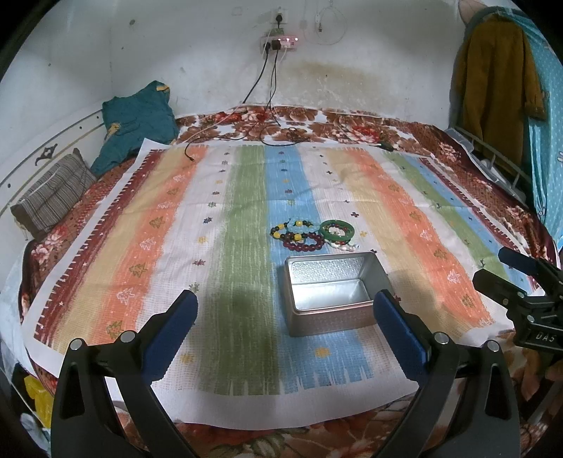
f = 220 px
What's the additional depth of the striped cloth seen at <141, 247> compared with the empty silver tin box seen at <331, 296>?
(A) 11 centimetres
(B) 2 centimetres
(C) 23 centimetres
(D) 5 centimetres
(D) 5 centimetres
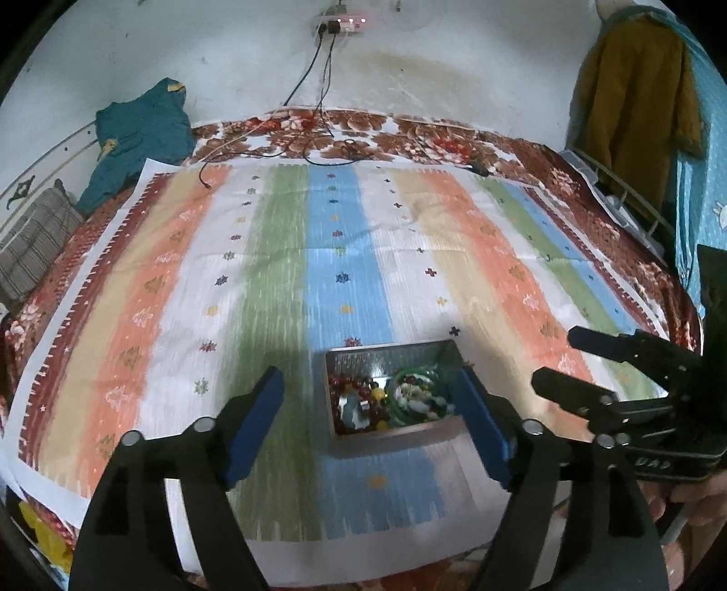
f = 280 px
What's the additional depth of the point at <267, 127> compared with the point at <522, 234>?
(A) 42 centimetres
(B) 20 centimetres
(B) 20 centimetres
